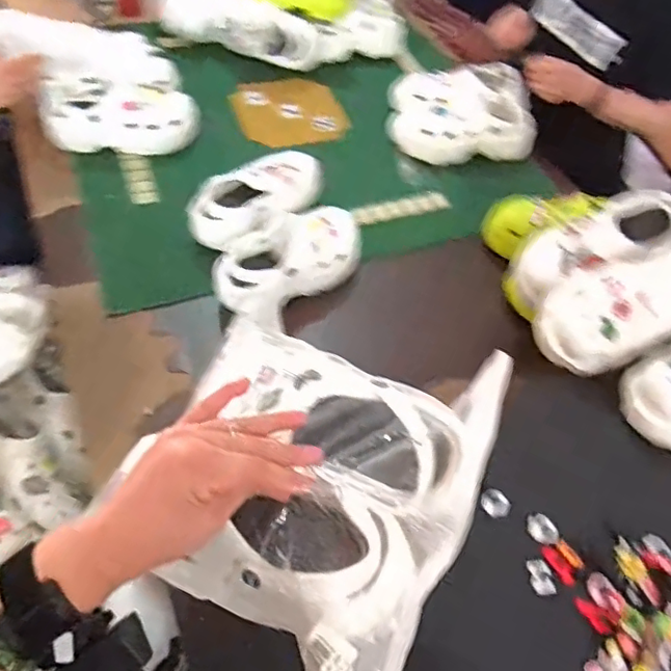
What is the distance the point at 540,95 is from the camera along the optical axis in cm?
122.2

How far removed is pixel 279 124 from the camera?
1.218 metres

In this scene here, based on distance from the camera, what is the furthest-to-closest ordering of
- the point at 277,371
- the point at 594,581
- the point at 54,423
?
the point at 54,423, the point at 594,581, the point at 277,371

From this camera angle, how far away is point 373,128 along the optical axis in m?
1.377

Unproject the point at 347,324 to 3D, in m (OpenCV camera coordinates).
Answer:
(0.018, -0.016, 0.888)

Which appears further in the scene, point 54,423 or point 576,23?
point 576,23

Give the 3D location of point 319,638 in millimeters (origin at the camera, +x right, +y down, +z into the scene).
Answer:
(-10, 181, 359)

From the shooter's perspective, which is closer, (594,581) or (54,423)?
(594,581)

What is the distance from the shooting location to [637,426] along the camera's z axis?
71.5cm

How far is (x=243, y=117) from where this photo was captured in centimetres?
122.6

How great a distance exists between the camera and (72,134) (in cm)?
105.1

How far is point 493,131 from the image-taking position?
1.136m

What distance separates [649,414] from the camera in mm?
705

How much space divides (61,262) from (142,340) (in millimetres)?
310

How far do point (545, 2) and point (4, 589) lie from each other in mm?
1374

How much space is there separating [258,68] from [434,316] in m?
0.769

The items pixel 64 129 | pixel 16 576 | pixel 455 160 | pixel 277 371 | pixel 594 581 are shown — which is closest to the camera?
pixel 16 576

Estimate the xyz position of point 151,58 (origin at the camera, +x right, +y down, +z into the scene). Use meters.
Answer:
(-0.350, -0.525, 1.136)

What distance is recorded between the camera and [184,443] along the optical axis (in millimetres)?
360

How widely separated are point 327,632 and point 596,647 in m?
0.369

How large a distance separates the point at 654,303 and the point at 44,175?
3.283 feet

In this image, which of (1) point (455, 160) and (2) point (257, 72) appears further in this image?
(2) point (257, 72)

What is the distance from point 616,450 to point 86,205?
921 millimetres
